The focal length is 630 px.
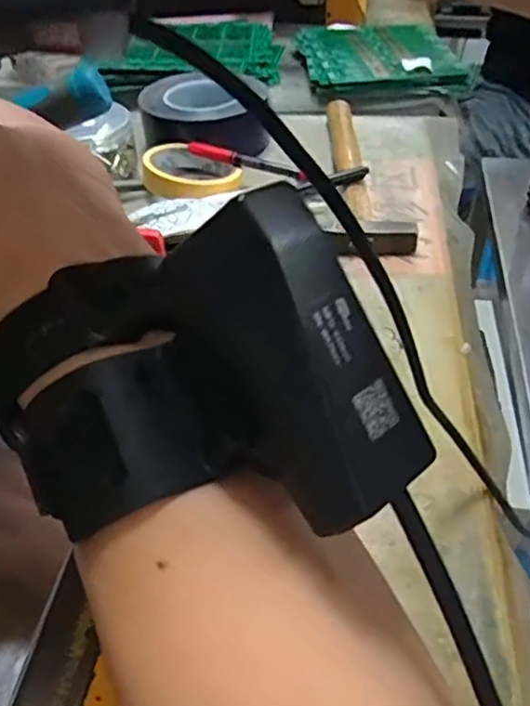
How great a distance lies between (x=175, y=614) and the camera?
0.127m

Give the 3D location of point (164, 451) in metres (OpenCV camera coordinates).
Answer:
(-0.023, 0.023, 0.142)

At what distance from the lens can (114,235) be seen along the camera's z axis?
18.0cm

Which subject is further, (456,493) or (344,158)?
(344,158)

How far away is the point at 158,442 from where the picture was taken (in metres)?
0.142

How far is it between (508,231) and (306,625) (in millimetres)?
724

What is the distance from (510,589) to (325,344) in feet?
0.764

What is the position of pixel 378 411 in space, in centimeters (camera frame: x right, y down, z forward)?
(2.4, 1.3, 13.1)

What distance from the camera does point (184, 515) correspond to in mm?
137

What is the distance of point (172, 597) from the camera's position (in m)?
0.129

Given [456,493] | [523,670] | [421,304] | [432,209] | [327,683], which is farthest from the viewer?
[432,209]

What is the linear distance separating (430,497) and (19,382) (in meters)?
0.239

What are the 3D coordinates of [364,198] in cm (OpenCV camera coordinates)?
(8.9, -13.7, 58.1)

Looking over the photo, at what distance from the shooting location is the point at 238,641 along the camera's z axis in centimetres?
12.3

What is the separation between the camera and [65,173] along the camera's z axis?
0.608ft

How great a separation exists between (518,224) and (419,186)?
230 mm

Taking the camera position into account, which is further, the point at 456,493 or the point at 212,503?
the point at 456,493

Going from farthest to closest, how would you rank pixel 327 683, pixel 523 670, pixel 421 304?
pixel 421 304 → pixel 523 670 → pixel 327 683

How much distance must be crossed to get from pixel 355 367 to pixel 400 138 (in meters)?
0.617

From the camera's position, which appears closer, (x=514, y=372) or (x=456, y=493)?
(x=456, y=493)

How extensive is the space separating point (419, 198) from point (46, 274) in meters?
0.495

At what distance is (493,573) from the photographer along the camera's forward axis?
30.0 cm

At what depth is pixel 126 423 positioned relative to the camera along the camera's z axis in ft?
0.464
